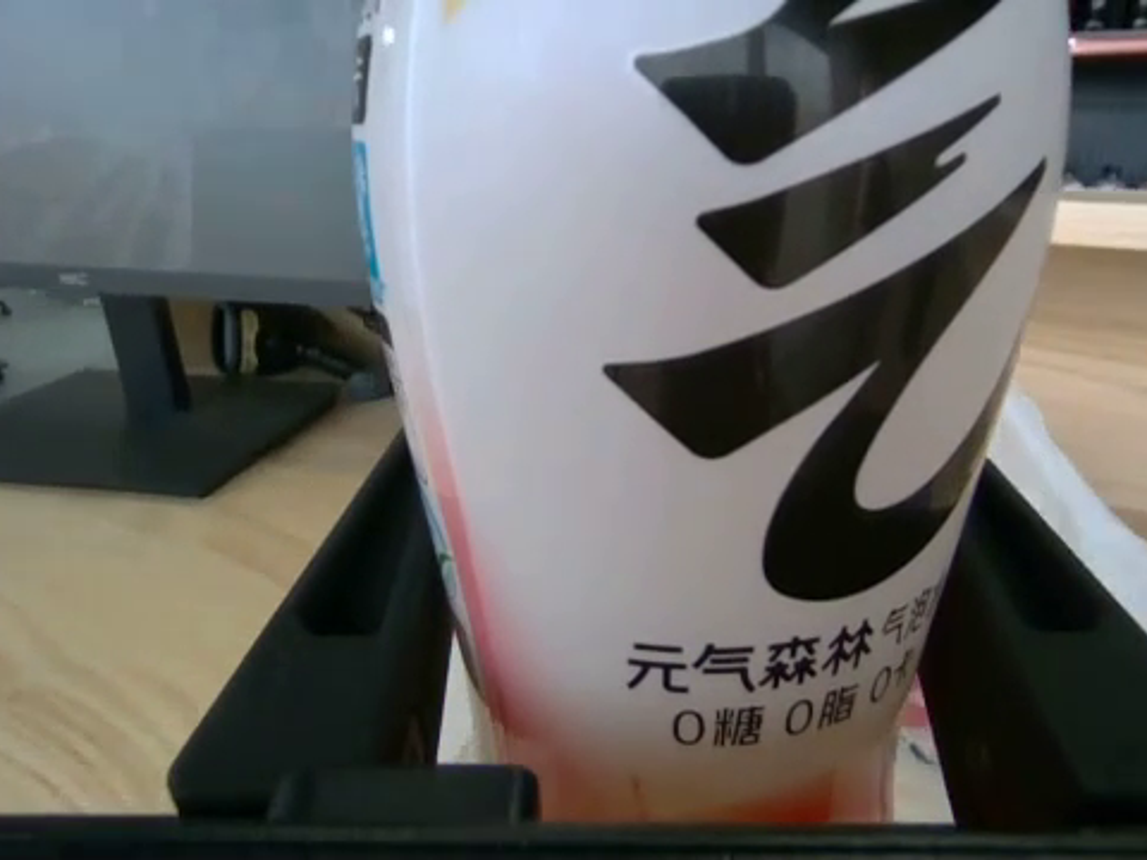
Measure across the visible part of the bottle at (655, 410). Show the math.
Actual span ≈ 5.6 cm
Opposite edges: (400, 410), (1000, 410)
Span in the image = 1000 - 400 = 600 px
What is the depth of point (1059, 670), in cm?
7.4
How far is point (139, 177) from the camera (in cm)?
46.8
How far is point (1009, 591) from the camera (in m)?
0.087
